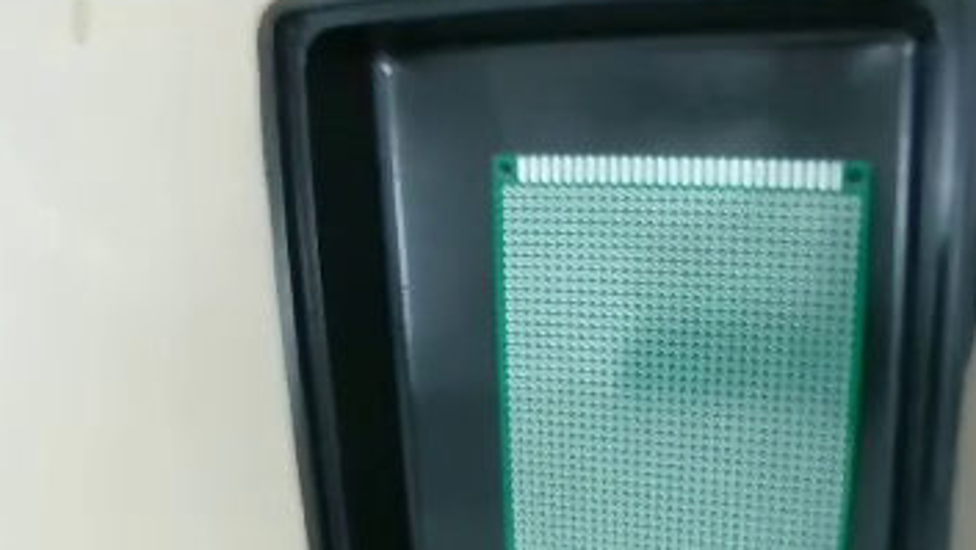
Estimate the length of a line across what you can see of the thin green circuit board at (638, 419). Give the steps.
Real span ≈ 7.8 cm
Endpoints: (504, 416), (858, 424)
Span in pixels = sqrt((858 - 504)^2 + (424 - 416)^2) = 354 px
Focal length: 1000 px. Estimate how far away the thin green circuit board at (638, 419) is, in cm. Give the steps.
Distance from the camera = focal length * real span / span in pixels = 1000 * 7.8 / 354 = 22.0 cm
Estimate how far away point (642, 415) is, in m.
0.22
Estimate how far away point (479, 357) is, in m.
0.22
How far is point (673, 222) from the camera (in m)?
0.20
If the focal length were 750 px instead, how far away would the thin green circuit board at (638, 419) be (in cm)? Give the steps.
Distance from the camera = focal length * real span / span in pixels = 750 * 7.8 / 354 = 16.5 cm
